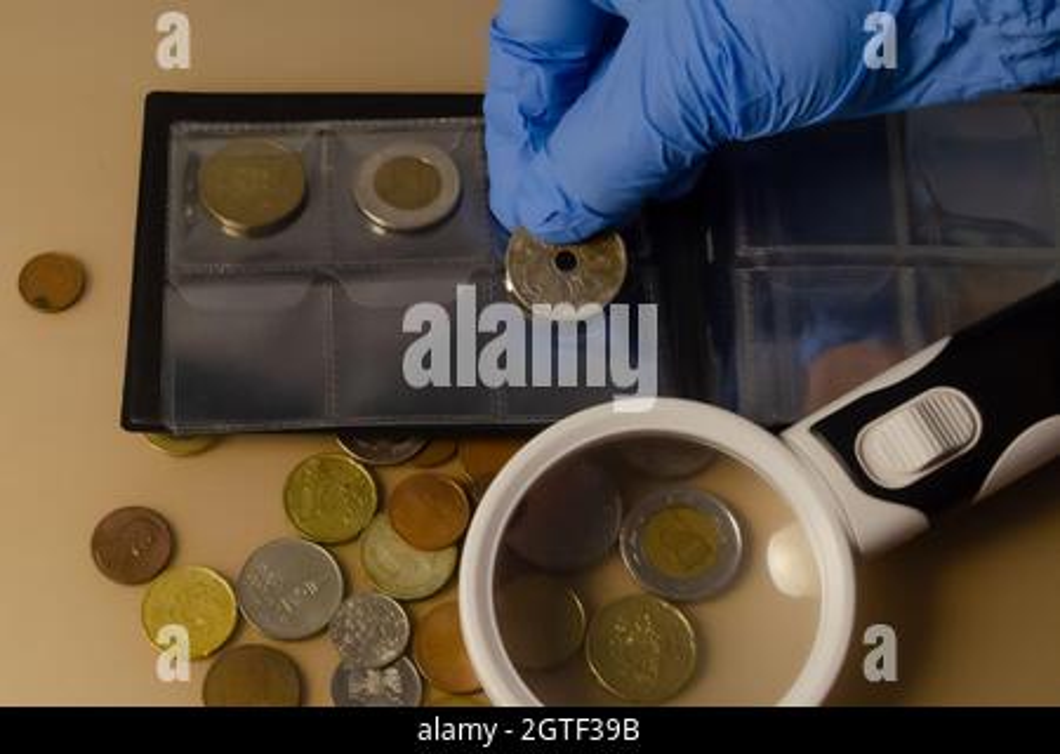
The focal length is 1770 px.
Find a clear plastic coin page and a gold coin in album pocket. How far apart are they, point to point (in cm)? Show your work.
Clear plastic coin page: at (338, 293), depth ≈ 40.6 cm
Gold coin in album pocket: at (253, 187), depth ≈ 41.1 cm
Offset in the image plane ≈ 3.2 cm
Depth offset = 41.1 - 40.6 = 0.5 cm
Straight-line distance = √(offset in the image plane² + depth offset²) = √(3.2² + 0.5²) = 3.2 cm
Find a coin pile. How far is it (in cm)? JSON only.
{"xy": [319, 576], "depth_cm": 40.3}
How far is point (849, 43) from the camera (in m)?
0.353
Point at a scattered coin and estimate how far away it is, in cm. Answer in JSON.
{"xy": [681, 545], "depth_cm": 39.3}
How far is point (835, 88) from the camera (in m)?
0.363
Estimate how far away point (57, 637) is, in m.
0.400
